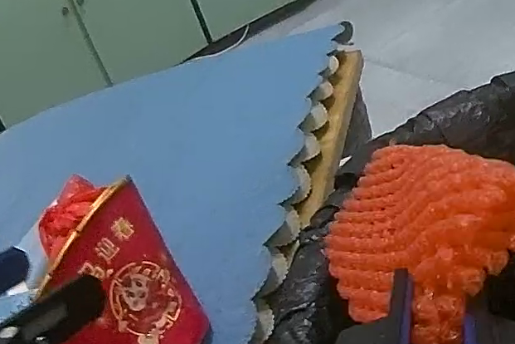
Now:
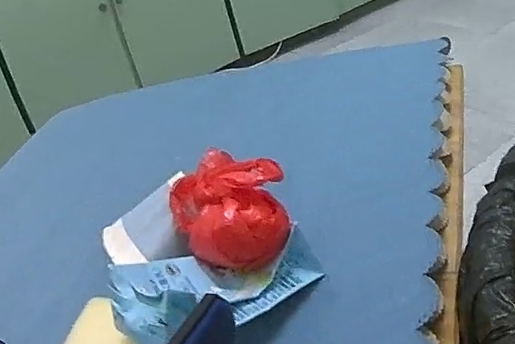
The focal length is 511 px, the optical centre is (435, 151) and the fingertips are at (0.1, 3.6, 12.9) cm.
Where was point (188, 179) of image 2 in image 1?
[53, 209]
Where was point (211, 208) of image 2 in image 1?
[59, 241]
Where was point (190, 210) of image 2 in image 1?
[51, 241]
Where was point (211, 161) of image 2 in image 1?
[69, 190]
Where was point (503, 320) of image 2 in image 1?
out of view
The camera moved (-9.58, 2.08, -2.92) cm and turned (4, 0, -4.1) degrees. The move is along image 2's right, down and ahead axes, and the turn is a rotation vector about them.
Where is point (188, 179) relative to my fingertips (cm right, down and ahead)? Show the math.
Match in image 1: (53, 209)
Lens distortion: too large to triangulate
Depth ≈ 27.8 cm
Right of the camera ≈ -14.7 cm
Down from the camera ≈ 1.7 cm
From the fingertips = (right, down, depth) − fingertips = (-14.7, 1.7, 27.8) − (0.1, 3.6, 12.9) = (-14.8, -1.9, 14.9) cm
Between the fingers? no
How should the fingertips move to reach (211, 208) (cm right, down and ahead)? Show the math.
Match in image 1: (59, 241)
Lens distortion: too large to triangulate
Depth ≈ 25.3 cm
Right of the camera ≈ -12.0 cm
Down from the camera ≈ 3.1 cm
From the fingertips = (right, down, depth) − fingertips = (-12.0, 3.1, 25.3) − (0.1, 3.6, 12.9) = (-12.1, -0.5, 12.4) cm
Between the fingers? no
